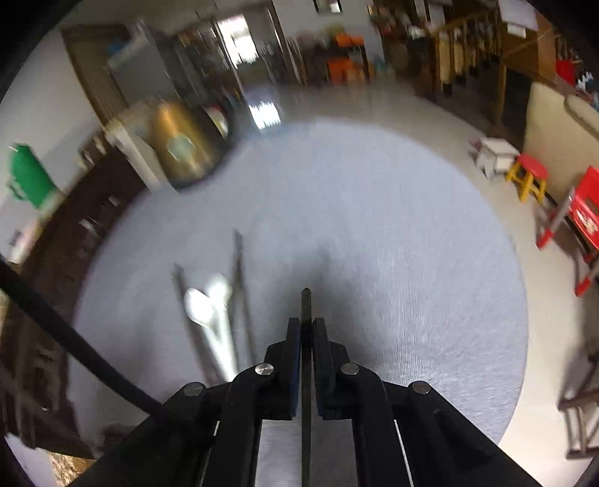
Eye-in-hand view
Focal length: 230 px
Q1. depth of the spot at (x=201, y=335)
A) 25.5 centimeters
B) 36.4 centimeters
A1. A) 25.5 centimeters

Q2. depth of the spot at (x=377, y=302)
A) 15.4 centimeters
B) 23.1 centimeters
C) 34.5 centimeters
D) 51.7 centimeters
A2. B) 23.1 centimeters

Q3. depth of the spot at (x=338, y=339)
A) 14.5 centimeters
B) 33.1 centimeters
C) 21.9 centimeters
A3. C) 21.9 centimeters

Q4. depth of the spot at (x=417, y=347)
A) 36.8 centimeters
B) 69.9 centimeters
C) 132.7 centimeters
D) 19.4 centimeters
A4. D) 19.4 centimeters

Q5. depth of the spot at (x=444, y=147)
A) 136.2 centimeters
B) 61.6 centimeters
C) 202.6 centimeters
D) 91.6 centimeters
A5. A) 136.2 centimeters

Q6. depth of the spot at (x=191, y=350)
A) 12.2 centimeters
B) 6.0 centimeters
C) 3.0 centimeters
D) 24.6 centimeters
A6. D) 24.6 centimeters

